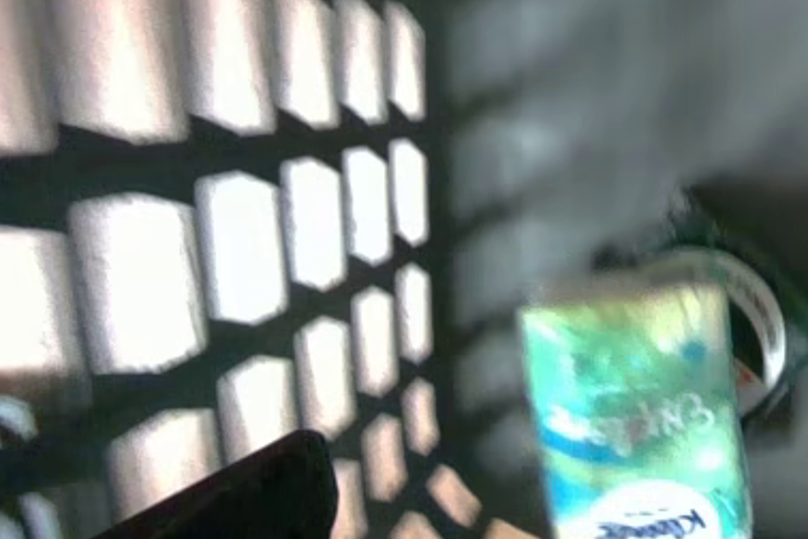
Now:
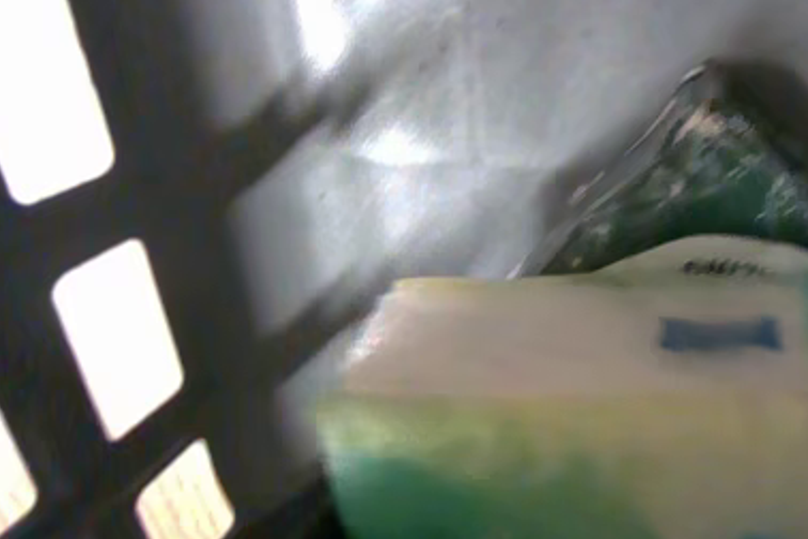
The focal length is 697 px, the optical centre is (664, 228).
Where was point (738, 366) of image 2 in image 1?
[699, 281]
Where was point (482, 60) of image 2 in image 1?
[578, 187]
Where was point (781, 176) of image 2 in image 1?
[713, 223]
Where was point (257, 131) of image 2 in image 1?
[470, 221]
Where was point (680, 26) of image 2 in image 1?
[668, 170]
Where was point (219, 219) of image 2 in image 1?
[449, 263]
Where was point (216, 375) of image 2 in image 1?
[438, 344]
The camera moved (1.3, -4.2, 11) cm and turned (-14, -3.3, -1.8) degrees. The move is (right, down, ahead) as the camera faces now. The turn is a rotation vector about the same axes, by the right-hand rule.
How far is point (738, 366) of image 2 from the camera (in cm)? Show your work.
Same point in image 1: (699, 281)
Lens distortion: small
With the camera's turn undone = (699, 281) rotated by (14, 3.3, 1.8) degrees = (741, 111)
Parallax in y = 111 - 366 = -255 px
Pixels from centre = 111 - 228 = -117 px
Depth = (focal length × move down - pixels from centre × move ahead) / parallax = (697 × (-4.2) - (-117) × 11) / (-255) = (-2927.4 - (-1287)) / (-255) = -1640.4 / (-255) = 6.4 cm
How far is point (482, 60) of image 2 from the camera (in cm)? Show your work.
Same point in image 1: (578, 187)
Lens distortion: small
With the camera's turn undone = (578, 187) rotated by (14, 3.3, 1.8) degrees = (620, 9)
Parallax in x = 620 - 482 = 138 px
Pixels from centre = 620 - 664 = -44 px
Depth = (focal length × move right - pixels from centre × move ahead) / parallax = (697 × 1.3 - (-44) × 11) / 138 = (906.1 - (-484)) / 138 = 1390.1 / 138 = 10.1 cm
